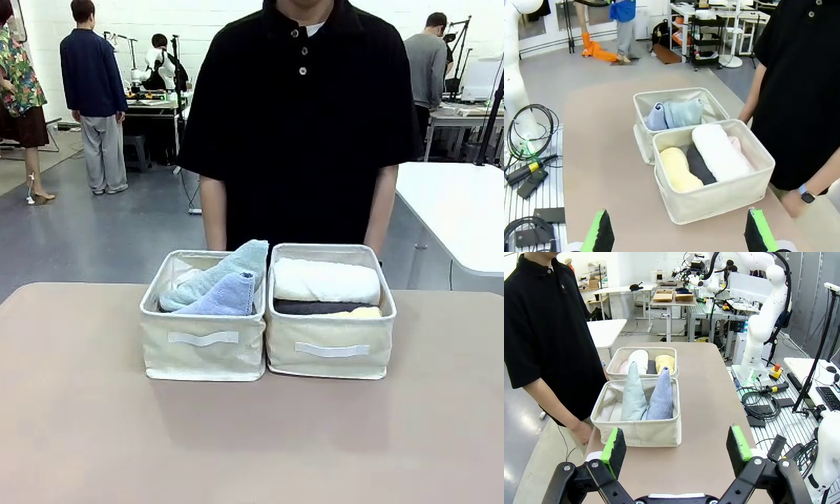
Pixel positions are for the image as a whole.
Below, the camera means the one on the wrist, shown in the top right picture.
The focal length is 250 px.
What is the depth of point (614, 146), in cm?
84.3
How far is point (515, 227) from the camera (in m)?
0.702
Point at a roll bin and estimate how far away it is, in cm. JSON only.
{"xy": [716, 202], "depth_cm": 60.4}
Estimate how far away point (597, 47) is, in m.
3.405
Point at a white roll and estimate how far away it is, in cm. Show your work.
Location: (718, 151)
Endpoints: (705, 163), (731, 144)
Apparent span = sqrt((731 - 705)^2 + (163 - 144)^2) = 32 px
Physical span: about 9.1 cm
Depth = focal length * physical span / apparent span = 250 * 9.1 / 32 = 71.1 cm
